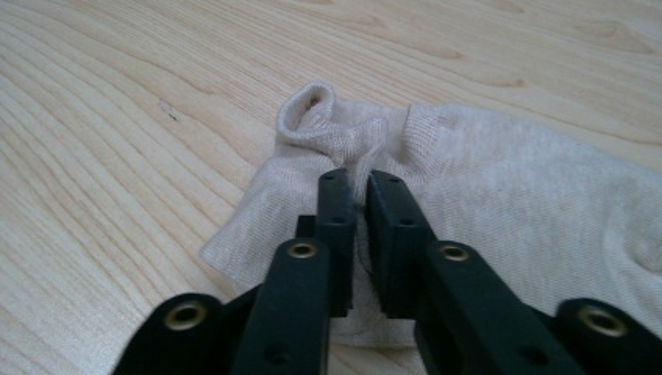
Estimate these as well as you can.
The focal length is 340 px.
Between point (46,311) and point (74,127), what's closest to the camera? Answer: Point (46,311)
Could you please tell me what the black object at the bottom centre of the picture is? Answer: A two-fingered gripper
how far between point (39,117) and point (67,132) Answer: 19 millimeters
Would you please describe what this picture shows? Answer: A black two-fingered gripper is positioned over a crumpled piece of light grey-beige knitted fabric, on a pale surface with a wood grain.
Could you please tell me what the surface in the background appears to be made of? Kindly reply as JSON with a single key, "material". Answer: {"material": "wood or wood-effect laminate"}
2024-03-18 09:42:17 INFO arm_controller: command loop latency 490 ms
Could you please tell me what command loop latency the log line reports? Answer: 490 ms
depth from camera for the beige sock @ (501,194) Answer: 95 millimeters
